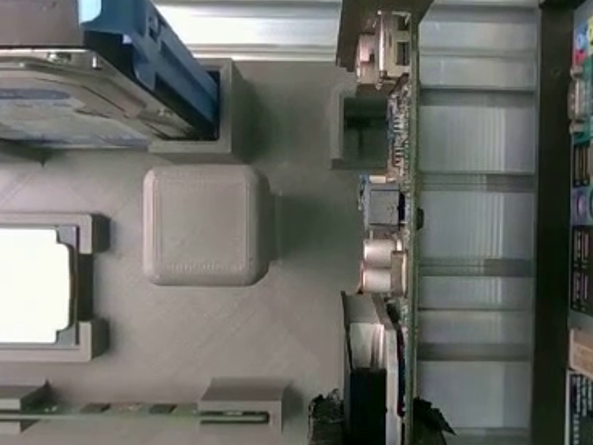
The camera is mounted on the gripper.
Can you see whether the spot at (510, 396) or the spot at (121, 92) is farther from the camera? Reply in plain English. Of the spot at (510, 396) and the spot at (121, 92), the camera is farther from the spot at (510, 396).
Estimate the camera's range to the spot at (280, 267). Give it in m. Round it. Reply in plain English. The camera depth at the spot at (280, 267) is 0.29 meters.
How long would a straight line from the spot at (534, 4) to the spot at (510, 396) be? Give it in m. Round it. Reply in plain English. The segment joining the spot at (534, 4) and the spot at (510, 396) has a length of 0.18 meters.
